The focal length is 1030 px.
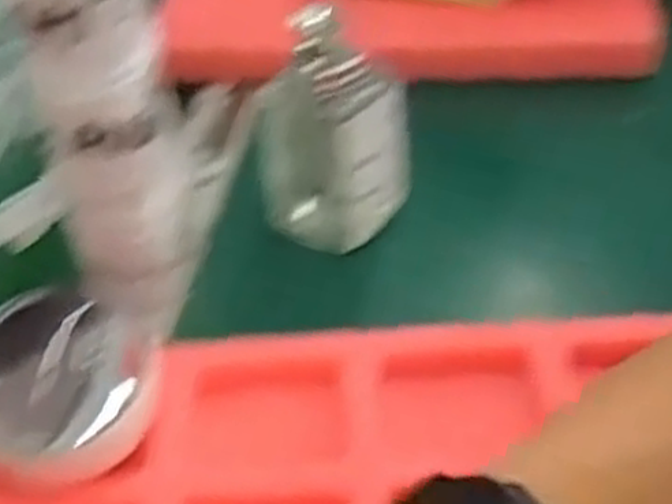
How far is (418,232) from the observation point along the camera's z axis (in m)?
0.788

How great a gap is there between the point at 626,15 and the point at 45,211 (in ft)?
1.284

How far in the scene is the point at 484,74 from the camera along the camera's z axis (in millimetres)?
655

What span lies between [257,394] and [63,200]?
13.5 centimetres

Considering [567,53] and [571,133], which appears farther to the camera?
[571,133]

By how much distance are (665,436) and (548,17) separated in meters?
0.404

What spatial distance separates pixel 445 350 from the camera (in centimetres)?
44.5

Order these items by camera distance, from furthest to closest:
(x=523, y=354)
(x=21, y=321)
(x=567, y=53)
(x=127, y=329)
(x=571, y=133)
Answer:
1. (x=571, y=133)
2. (x=567, y=53)
3. (x=127, y=329)
4. (x=523, y=354)
5. (x=21, y=321)

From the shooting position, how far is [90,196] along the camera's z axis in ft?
1.566

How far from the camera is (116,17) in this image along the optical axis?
428 mm

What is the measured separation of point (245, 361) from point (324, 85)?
146 millimetres

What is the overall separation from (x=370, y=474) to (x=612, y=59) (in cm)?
35.6

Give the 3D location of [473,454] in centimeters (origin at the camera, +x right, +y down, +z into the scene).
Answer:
(5.3, 7.9, 40.5)

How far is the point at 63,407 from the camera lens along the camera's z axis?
0.386m

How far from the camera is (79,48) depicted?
0.425 meters

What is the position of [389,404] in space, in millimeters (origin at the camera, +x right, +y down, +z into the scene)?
(22, 63, 424)

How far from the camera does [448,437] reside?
0.413 meters

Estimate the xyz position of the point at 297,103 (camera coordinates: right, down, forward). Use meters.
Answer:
(-0.020, -0.077, 0.535)

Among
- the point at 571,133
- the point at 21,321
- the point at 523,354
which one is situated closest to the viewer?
the point at 21,321

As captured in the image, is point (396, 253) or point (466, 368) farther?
point (396, 253)

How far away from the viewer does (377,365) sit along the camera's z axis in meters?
0.439

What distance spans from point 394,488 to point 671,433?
0.380ft

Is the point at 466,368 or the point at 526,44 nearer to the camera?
the point at 466,368
